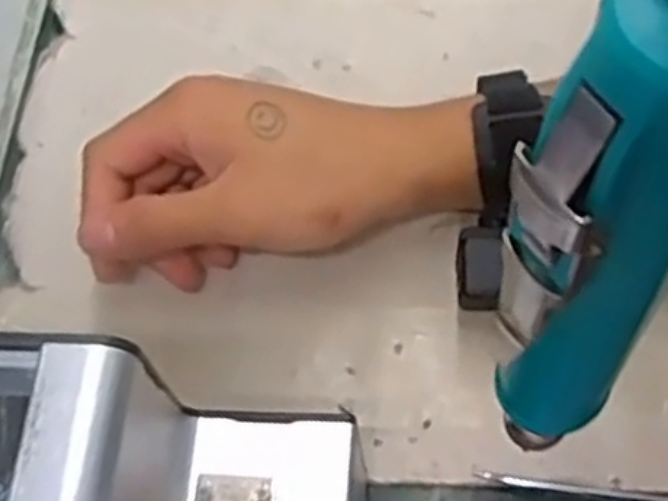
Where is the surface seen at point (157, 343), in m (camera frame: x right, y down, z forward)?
(-0.072, 0.039, 0.414)

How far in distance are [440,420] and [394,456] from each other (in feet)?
0.079

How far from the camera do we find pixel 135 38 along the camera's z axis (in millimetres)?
491

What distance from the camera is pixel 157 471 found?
312mm

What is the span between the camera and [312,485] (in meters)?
0.381

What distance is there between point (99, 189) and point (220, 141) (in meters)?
0.053

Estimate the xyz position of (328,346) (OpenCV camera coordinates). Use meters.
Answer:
(-0.002, 0.040, 0.412)

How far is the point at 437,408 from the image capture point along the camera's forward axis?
1.303 feet

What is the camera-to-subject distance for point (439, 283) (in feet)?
1.382

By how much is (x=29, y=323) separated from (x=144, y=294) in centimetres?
4.9

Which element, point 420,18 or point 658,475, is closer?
point 658,475

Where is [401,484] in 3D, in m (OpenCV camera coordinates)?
(0.027, 0.093, 0.383)

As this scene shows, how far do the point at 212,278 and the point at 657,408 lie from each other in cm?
19.7

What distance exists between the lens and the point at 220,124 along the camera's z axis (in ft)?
1.251

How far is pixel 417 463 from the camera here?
386 mm

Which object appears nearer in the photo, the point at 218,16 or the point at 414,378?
the point at 414,378

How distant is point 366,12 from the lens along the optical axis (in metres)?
0.487

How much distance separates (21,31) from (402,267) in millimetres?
225

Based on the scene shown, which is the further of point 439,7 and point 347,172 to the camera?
point 439,7

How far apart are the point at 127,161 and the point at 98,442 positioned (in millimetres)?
163

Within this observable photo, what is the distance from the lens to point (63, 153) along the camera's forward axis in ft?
1.516
